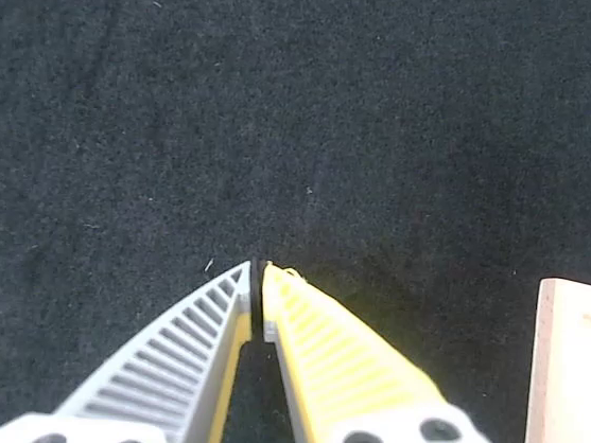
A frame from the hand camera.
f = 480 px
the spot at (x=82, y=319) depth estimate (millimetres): 146
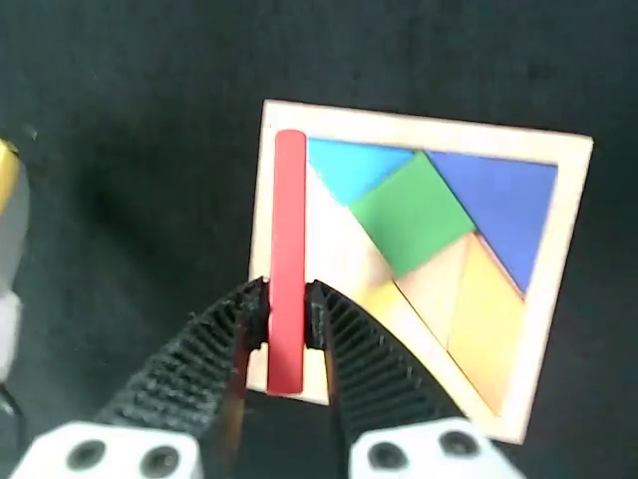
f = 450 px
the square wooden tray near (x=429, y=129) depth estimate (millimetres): 176
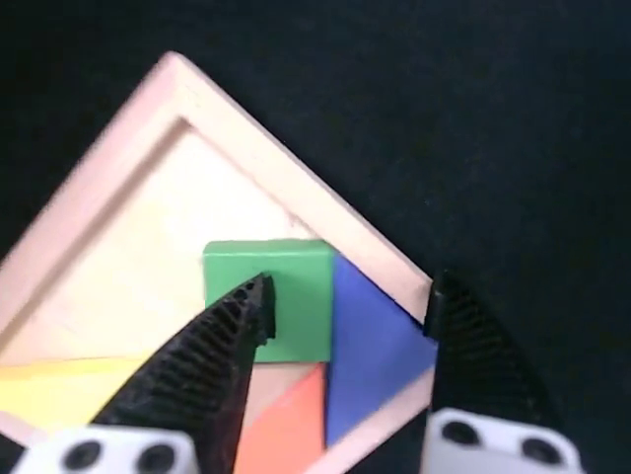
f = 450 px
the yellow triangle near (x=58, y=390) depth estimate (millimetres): 134
